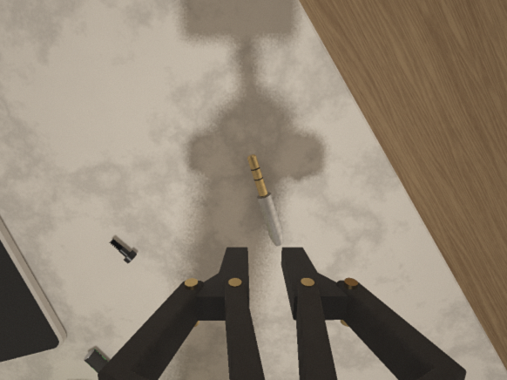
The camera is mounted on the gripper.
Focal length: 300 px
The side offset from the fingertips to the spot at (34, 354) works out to 0.18 m to the left.
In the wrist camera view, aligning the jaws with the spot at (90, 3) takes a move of 0.10 m to the left and 0.12 m up.
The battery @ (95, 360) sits 0.21 m from the gripper's fingertips.
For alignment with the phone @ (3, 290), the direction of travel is left.
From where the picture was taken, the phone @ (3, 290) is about 0.23 m away.
